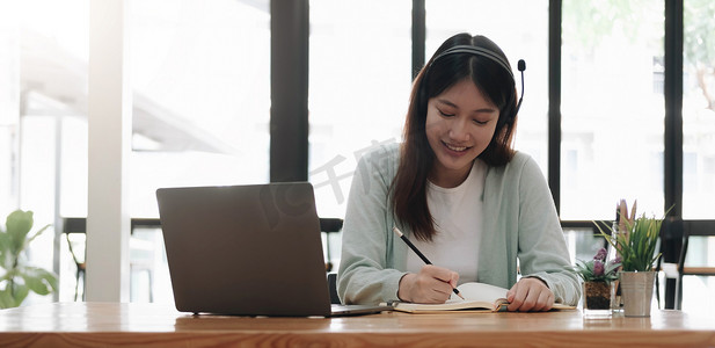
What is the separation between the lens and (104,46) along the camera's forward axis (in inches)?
168

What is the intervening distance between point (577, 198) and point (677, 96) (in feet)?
2.93

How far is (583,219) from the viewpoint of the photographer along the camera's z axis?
17.2 feet

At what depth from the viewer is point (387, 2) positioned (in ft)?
17.3

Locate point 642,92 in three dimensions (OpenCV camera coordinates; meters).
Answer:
(1.80, -0.52, 5.36)

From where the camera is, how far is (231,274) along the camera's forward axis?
1373 millimetres

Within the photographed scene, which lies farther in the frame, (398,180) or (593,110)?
(593,110)

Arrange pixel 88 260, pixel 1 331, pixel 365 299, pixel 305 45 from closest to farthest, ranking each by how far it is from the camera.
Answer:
pixel 1 331, pixel 365 299, pixel 88 260, pixel 305 45

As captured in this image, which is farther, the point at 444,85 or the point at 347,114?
the point at 347,114

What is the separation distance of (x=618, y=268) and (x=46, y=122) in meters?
4.21

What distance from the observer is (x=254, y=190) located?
133 centimetres

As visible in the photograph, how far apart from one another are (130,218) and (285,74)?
1.26m

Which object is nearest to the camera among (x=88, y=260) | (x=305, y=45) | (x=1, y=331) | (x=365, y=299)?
(x=1, y=331)

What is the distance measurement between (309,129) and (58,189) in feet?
4.99

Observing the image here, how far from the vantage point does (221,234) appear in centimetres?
136

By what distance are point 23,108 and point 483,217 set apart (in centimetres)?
385

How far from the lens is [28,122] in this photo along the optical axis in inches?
196

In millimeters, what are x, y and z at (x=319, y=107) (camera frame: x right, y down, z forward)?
(-233, -407, 5184)

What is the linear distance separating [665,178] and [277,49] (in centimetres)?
254

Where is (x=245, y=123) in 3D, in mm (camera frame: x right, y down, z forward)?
(-680, -305, 5137)

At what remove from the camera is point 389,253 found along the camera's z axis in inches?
75.4

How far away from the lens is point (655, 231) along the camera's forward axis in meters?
1.39

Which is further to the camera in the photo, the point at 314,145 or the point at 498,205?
the point at 314,145
